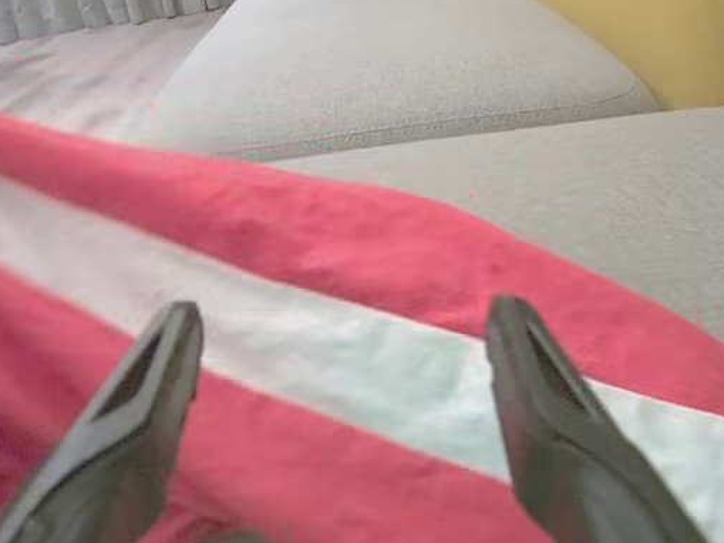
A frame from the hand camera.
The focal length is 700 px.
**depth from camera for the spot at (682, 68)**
681mm

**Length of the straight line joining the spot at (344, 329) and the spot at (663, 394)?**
100mm

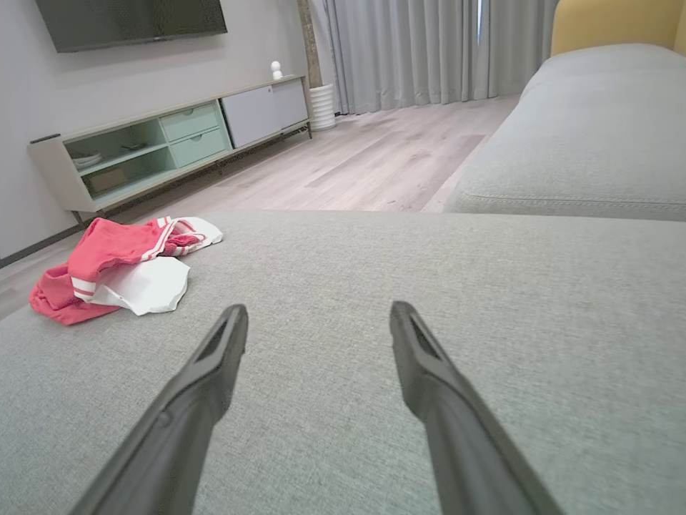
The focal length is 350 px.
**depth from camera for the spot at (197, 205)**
2002mm

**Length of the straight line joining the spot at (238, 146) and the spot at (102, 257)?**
2302mm

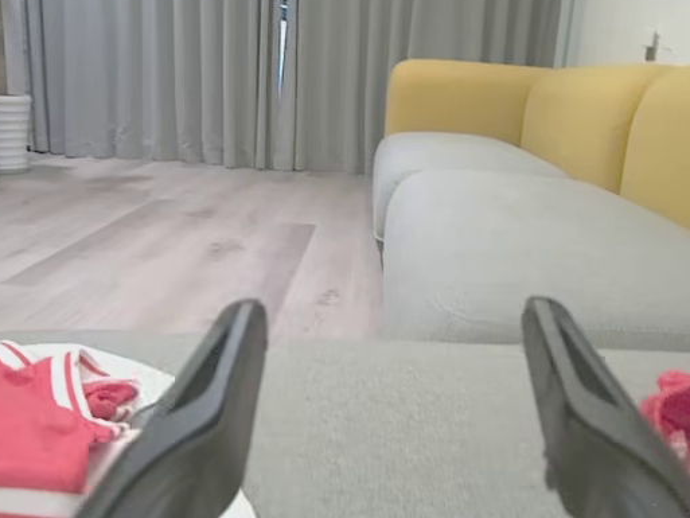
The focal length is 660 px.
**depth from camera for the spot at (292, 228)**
2507mm

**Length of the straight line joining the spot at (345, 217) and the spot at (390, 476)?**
2418mm

